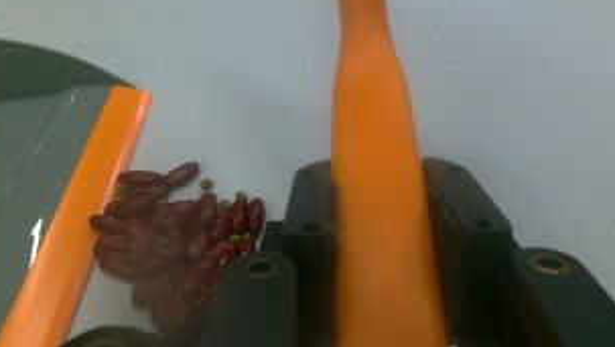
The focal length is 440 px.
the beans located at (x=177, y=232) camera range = 166mm
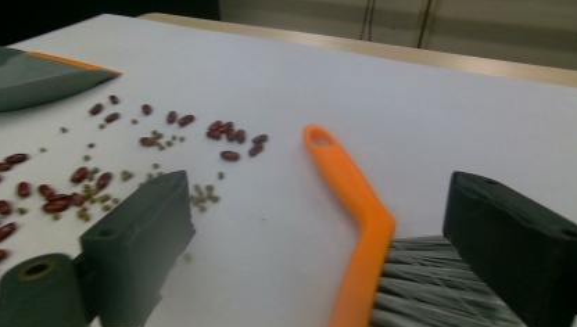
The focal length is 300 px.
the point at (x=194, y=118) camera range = 282mm
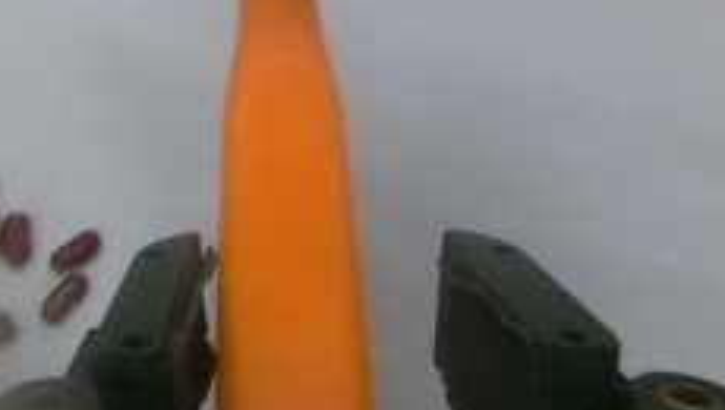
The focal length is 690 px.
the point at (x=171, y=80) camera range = 209mm
